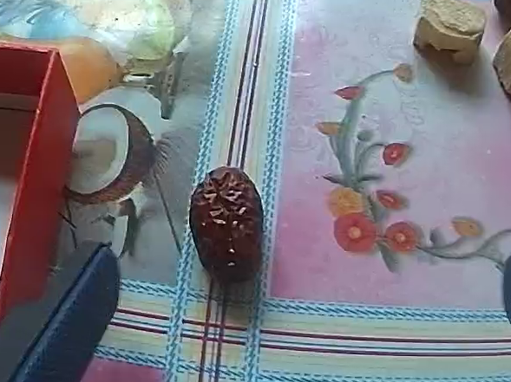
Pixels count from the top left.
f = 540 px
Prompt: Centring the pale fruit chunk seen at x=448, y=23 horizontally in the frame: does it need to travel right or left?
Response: Left

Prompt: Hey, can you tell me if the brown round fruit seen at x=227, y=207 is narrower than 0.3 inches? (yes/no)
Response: No

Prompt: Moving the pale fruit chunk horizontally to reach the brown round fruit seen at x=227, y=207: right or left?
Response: Left

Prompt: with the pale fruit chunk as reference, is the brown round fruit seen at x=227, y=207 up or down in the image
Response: Down

